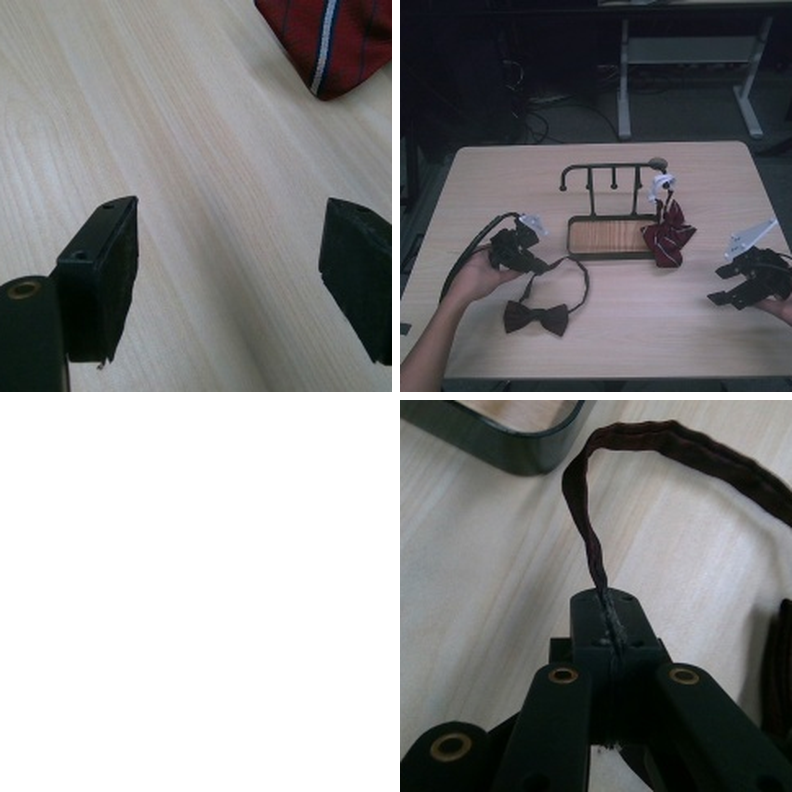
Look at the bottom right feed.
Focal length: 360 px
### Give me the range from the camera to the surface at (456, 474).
13.5 cm

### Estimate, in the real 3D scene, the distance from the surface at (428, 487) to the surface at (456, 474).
1.2 cm

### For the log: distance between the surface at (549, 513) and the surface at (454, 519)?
3.7 cm

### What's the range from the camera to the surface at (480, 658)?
12.8 cm

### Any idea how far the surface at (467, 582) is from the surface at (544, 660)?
4.1 cm

